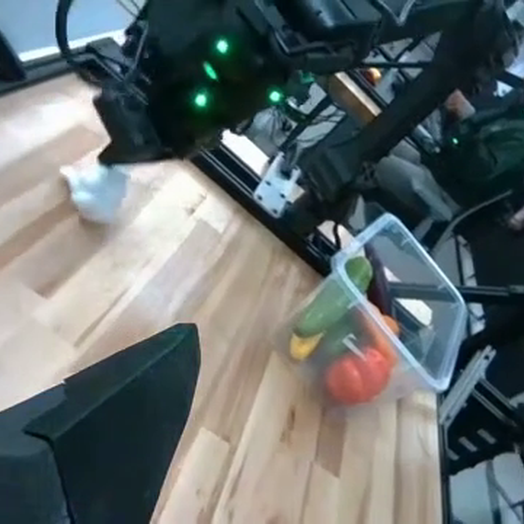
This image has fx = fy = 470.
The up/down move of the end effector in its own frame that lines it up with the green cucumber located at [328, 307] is 17 centimetres down.
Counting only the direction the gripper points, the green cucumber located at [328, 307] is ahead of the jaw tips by 38 centimetres.
